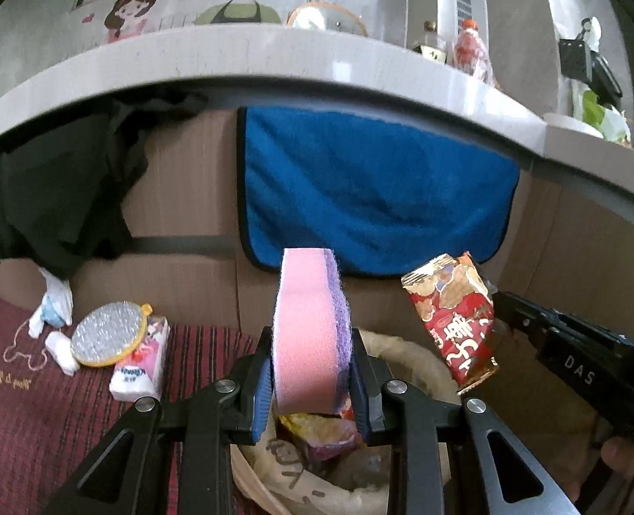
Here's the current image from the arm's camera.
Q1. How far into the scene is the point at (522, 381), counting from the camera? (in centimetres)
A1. About 30.8 cm

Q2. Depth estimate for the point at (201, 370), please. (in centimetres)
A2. About 25.4 cm

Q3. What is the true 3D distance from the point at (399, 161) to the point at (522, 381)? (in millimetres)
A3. About 395 mm

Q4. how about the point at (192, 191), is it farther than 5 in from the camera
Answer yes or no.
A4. Yes

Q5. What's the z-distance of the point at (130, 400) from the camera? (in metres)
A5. About 0.193 m

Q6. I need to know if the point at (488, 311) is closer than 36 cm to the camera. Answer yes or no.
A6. Yes

